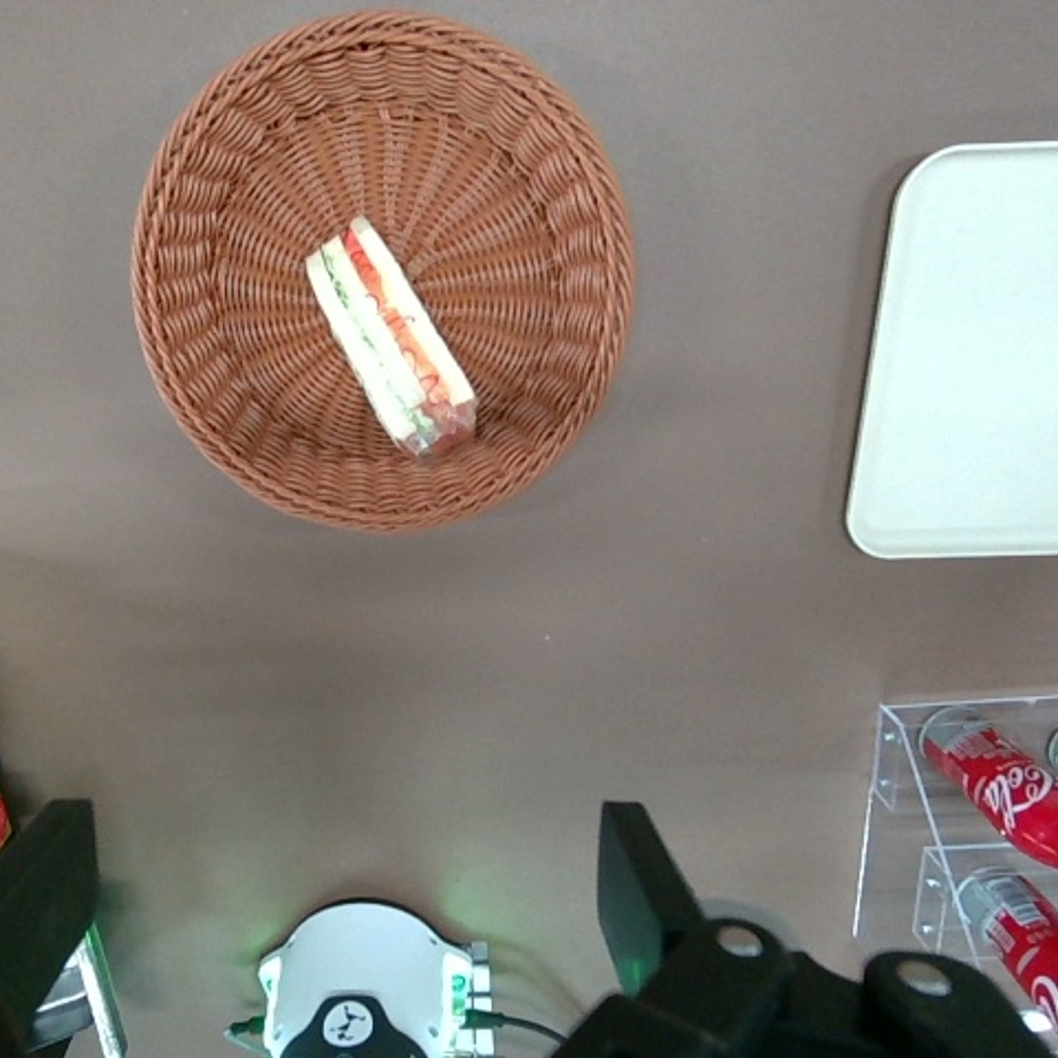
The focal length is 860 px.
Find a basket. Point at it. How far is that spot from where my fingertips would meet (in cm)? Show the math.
Where the fingertips would meet: at (354, 814), depth: about 16.3 cm
Basket: at (408, 122), depth: about 50.5 cm
Forward = object depth - fingertip depth = 50.5 - 16.3 = 34.2 cm
Right of the fingertips: about 0.7 cm
Down from the fingertips: about -30.1 cm
Distance = sqrt(forward^2 + right^2 + down^2) = sqrt(34.2^2 + 0.7^2 + (-30.1)^2) = 45.6 cm
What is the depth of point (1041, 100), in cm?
50.0
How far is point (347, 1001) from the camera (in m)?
0.65
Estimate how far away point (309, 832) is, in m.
0.71
